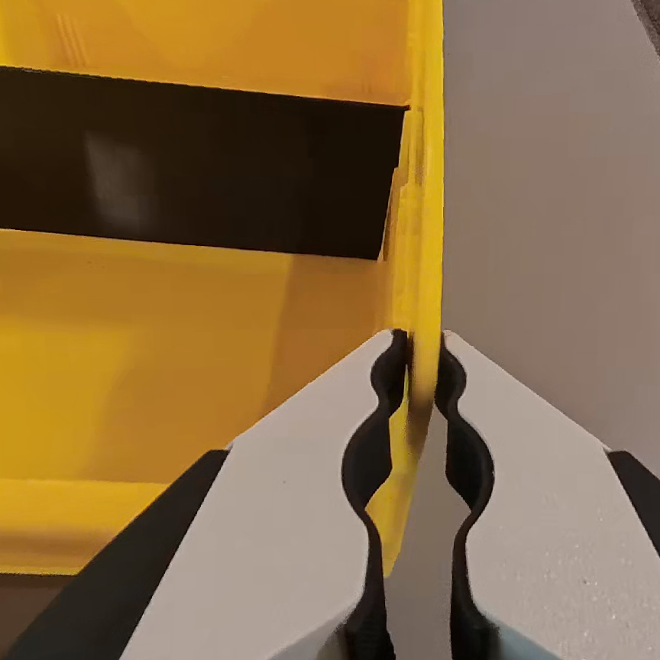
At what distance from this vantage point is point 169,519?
3.38 inches

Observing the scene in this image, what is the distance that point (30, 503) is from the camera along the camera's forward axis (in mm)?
149

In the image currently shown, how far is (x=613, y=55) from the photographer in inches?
15.50

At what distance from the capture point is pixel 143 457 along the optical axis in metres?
0.223

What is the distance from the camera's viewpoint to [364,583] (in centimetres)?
7.2

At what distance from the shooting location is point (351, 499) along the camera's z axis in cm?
9.0

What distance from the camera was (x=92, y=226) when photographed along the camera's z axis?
0.278 m

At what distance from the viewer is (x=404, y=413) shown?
0.134m
